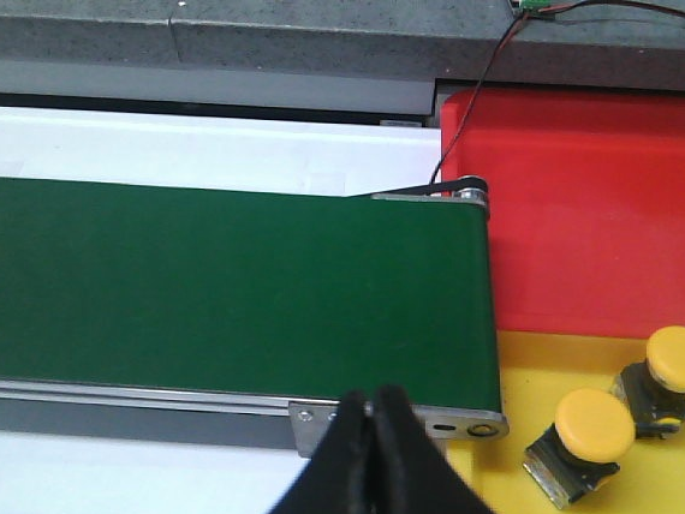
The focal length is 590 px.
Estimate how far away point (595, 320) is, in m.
0.386
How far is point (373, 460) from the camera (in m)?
0.089
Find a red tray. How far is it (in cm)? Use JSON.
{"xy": [623, 195], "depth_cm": 50.0}
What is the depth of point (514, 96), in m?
0.522
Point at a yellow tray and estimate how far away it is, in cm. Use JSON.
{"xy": [675, 513], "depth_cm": 33.8}
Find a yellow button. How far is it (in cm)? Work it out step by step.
Position in the image: (593, 423)
Edge pixels: (568, 450), (618, 400)
Span in pixels = √((618 − 568)² + (450 − 400)²) = 71 px
True span ≈ 3.8 cm
Depth = focal length × true span ÷ span in pixels = 590 × 3.8 ÷ 71 = 31.6 cm
